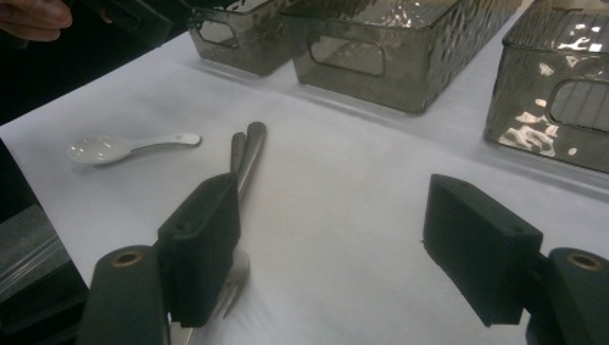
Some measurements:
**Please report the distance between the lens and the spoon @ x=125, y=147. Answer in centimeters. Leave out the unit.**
32.2

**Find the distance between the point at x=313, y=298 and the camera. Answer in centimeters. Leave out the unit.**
18.1

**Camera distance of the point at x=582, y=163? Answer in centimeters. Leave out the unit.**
19.9

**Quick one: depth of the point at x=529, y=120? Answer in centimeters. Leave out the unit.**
20.4

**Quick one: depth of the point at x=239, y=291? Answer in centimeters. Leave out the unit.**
19.2

